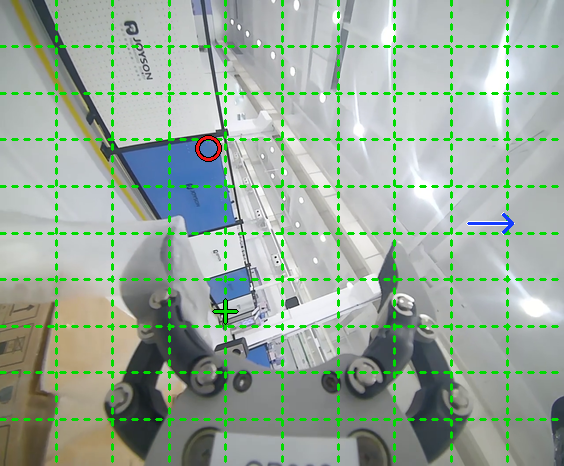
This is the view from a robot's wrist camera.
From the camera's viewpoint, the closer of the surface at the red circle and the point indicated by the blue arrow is the surface at the red circle.
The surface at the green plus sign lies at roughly 5.09 meters from the camera.
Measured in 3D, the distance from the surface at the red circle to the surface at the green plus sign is 4.06 meters.
